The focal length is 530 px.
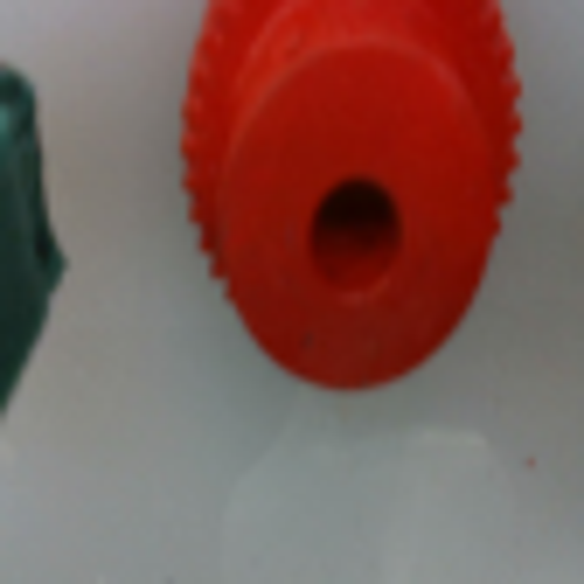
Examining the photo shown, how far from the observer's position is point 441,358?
21.9cm

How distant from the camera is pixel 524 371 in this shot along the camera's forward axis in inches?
8.68

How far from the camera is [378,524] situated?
0.808 feet

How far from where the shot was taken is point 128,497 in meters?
0.248

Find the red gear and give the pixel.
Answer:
(351, 212)

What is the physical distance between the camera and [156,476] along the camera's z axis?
0.243 meters

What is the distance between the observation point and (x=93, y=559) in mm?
262

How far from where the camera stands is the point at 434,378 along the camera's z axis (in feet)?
0.727
